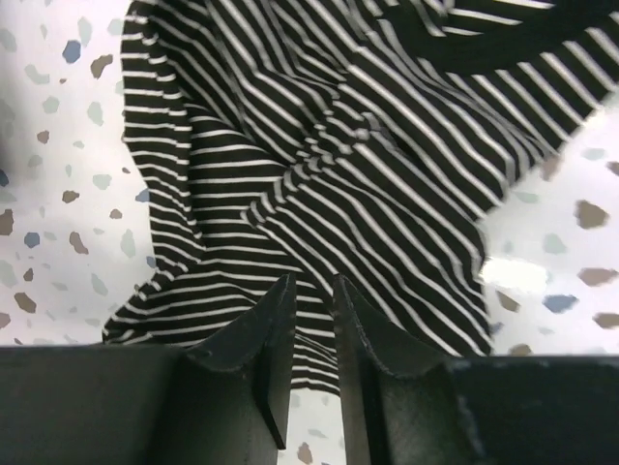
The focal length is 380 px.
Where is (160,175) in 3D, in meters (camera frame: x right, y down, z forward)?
(-0.100, -0.040, 0.241)

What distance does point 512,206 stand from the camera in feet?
0.74

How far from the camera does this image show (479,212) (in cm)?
18.1

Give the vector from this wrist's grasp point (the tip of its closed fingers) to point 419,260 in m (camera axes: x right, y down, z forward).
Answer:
(0.051, -0.007, 0.035)

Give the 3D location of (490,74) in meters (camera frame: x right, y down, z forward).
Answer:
(0.090, -0.085, 0.196)

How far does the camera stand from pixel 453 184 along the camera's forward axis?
7.15 inches

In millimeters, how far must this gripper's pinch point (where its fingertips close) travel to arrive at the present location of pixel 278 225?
64

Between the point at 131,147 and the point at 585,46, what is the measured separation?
0.843 feet

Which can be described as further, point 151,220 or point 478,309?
point 151,220

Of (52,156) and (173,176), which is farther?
(52,156)

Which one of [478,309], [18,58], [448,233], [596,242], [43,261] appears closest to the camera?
[448,233]

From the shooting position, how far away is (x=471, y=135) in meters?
0.18

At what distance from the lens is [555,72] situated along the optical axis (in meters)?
0.19

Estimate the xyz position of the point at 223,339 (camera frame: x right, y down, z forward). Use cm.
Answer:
(-2.1, 2.2, 8.4)

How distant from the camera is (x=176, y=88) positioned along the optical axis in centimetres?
20.9

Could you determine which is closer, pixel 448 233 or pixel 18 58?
pixel 448 233

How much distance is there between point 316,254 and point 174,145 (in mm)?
104

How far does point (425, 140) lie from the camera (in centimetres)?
18.1

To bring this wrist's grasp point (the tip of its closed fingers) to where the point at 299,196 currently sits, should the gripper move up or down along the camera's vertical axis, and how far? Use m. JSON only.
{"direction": "up", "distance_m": 0.039}

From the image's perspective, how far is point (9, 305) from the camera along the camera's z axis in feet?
1.03

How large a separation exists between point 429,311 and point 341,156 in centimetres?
9.2

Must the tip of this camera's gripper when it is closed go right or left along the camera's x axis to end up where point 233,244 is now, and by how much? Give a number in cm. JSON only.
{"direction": "left", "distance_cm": 5.0}

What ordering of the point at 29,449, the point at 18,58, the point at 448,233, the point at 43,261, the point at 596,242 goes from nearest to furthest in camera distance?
the point at 29,449, the point at 448,233, the point at 596,242, the point at 18,58, the point at 43,261

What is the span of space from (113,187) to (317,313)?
0.17 metres

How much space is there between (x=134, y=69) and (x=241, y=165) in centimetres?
7.8

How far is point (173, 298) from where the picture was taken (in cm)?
25.3

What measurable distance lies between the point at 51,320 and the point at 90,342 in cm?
3.8
